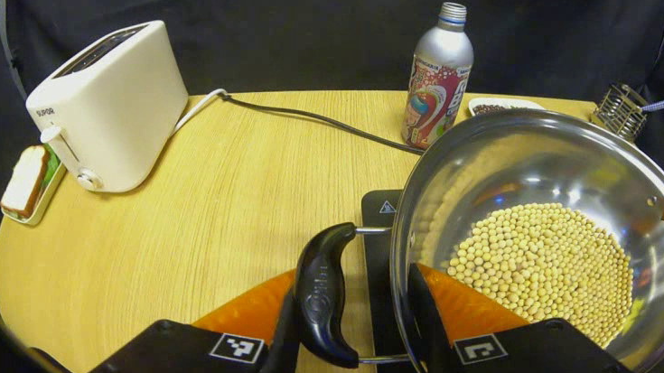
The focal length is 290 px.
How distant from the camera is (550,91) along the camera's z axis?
490 millimetres

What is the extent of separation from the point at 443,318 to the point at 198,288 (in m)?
0.210

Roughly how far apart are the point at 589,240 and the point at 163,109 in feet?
1.657

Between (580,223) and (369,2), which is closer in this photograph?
(580,223)

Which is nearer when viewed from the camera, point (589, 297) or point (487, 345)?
point (487, 345)

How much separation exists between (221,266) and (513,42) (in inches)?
25.37

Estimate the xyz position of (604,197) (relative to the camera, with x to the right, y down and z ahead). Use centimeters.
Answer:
(25.2, 2.5, 18.2)

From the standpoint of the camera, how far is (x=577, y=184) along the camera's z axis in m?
0.197

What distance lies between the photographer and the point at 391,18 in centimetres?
41.9

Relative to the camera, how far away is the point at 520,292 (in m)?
0.163

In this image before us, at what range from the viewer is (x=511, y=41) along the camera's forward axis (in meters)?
0.428

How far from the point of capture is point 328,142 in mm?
344

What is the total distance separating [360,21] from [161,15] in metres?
0.378

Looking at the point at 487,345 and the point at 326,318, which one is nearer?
the point at 487,345

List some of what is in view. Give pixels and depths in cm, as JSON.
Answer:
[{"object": "pot", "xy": [547, 234], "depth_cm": 18.9}]

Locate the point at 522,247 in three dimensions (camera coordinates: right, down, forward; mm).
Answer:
(145, 61, 186)

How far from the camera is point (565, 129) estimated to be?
17.9cm

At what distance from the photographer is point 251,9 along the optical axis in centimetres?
39.7
